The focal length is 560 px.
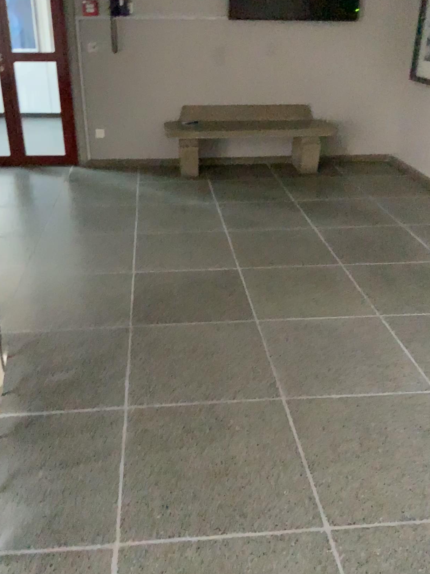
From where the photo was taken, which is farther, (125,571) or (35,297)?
(35,297)

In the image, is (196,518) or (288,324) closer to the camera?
(196,518)

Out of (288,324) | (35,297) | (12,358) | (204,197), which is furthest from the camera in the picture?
(204,197)

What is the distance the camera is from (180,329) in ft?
9.72

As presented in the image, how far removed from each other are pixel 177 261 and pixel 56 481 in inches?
77.6

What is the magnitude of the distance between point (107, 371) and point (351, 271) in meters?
1.80

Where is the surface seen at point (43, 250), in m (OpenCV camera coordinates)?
(-1.19, -0.25, 3.86)

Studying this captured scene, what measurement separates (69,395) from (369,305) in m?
1.75

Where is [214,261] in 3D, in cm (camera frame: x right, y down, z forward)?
(0, -17, 375)

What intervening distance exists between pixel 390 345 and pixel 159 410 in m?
1.25

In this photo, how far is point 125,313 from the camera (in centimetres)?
311

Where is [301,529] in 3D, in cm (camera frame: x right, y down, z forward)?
(28, 79, 184)

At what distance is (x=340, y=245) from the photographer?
4.03 meters

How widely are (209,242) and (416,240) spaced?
5.01 ft

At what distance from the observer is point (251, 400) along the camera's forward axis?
2.44 m

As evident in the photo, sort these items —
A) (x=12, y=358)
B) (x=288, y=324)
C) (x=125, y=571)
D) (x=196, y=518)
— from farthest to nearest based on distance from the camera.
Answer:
(x=288, y=324) → (x=12, y=358) → (x=196, y=518) → (x=125, y=571)

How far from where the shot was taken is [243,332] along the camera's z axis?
2.95 m

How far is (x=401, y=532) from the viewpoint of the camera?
1842 mm

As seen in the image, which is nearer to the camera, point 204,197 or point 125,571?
point 125,571

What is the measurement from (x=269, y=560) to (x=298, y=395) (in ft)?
2.82

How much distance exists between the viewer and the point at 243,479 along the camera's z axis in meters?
2.03

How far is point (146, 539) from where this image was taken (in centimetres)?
179

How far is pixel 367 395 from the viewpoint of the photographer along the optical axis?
2483mm
